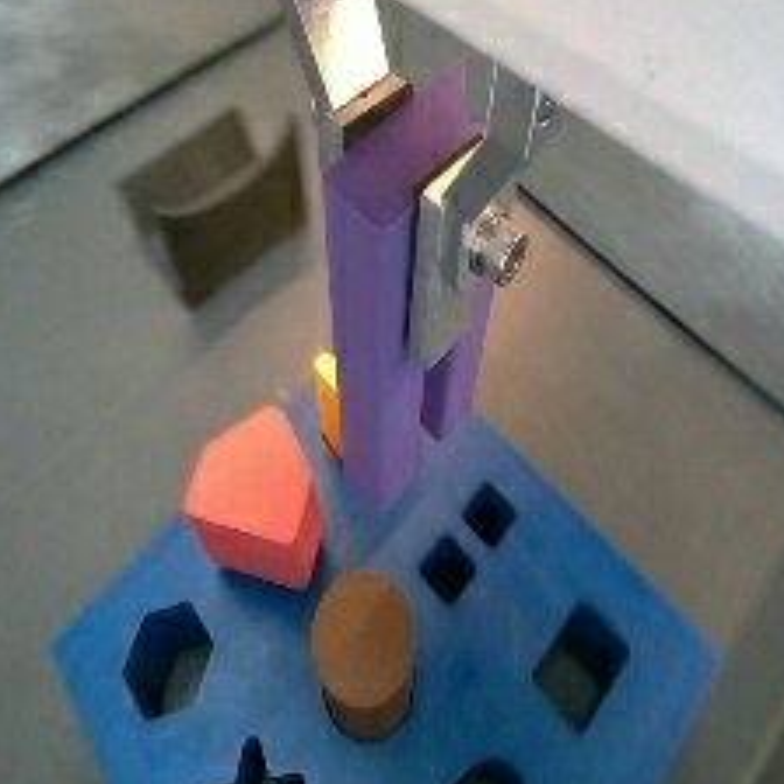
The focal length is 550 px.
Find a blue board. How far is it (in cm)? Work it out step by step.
Pixel: (544, 607)
Opposite edges: (78, 621), (684, 621)
Size in pixels = 684 - 78 = 606 px
Actual size ≈ 29.6 cm
Depth = focal length · actual size / size in pixels = 550 · 29.6 / 606 = 26.9 cm
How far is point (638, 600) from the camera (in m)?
0.264
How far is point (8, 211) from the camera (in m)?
0.499
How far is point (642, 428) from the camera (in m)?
0.363
